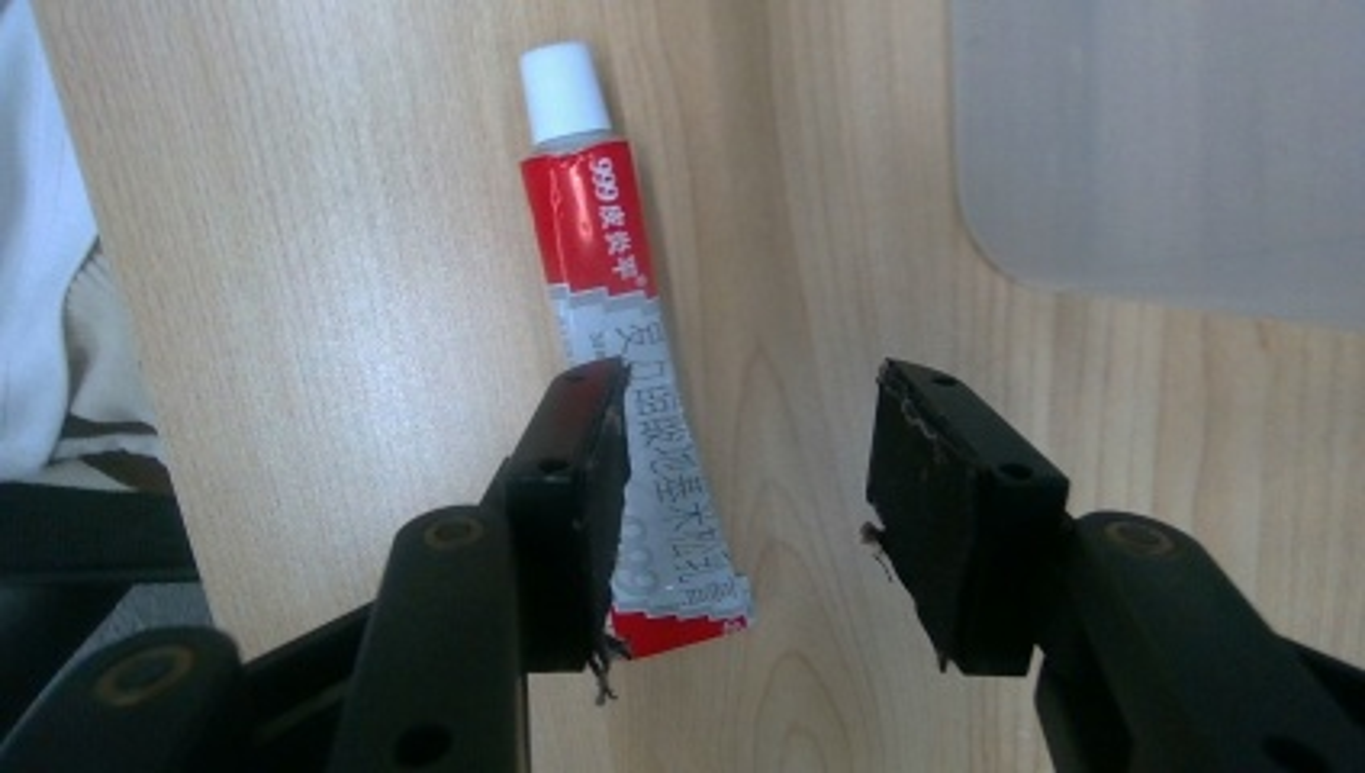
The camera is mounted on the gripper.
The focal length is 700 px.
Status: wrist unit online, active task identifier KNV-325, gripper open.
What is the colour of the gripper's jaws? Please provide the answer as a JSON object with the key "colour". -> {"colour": "black"}
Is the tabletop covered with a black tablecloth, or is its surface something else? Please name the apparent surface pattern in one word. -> Woodgrain
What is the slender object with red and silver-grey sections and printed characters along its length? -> A squeezable tube of 999 ointment
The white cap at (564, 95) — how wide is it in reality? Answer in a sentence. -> I'd put it at 1.4cm.
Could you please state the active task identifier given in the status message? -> The active task identifier is KNV-325.
